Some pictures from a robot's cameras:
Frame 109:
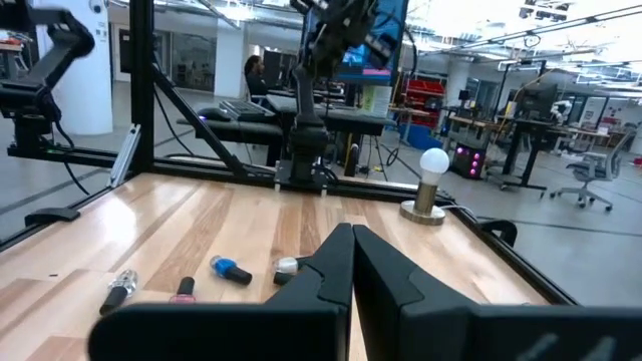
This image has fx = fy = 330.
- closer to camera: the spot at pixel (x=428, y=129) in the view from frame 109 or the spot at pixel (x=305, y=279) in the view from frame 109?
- The spot at pixel (x=305, y=279) in the view from frame 109.
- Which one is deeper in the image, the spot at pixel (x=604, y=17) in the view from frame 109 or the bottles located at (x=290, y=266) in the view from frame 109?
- The spot at pixel (x=604, y=17) in the view from frame 109.
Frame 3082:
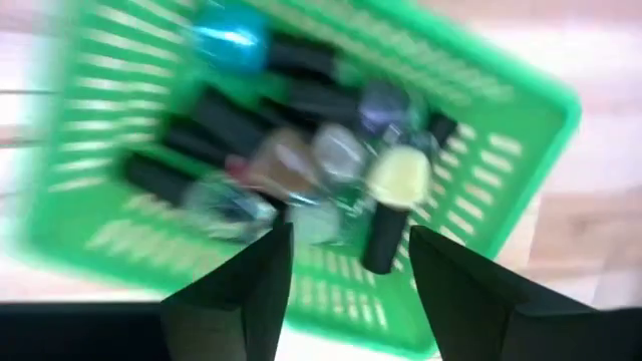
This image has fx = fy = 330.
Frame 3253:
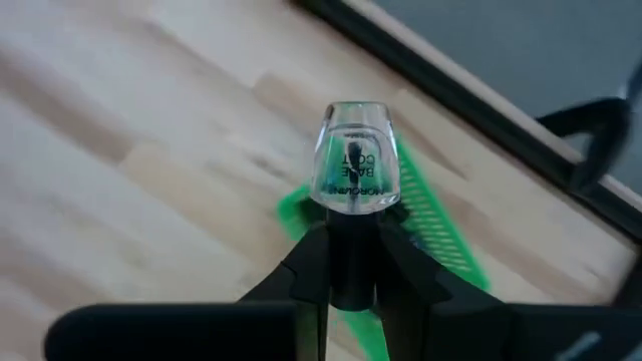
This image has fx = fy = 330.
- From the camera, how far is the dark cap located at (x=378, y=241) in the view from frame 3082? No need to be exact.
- 14 centimetres.
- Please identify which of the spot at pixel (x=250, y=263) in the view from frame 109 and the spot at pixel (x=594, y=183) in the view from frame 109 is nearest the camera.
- The spot at pixel (x=250, y=263) in the view from frame 109.
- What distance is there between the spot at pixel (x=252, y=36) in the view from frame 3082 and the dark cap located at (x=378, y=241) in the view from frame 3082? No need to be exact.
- 9 centimetres.
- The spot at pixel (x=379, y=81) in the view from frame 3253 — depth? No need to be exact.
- 32 centimetres.
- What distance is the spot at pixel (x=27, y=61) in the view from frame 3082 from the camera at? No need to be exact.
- 13 centimetres.
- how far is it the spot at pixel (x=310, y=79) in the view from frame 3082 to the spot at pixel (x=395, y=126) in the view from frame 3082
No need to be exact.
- 4 centimetres.
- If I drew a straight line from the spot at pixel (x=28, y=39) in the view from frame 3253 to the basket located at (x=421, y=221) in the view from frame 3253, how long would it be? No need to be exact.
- 39 centimetres.
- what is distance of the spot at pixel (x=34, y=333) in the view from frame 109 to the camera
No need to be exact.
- 29 centimetres.
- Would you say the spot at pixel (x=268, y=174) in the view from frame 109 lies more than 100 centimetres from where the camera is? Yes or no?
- No.
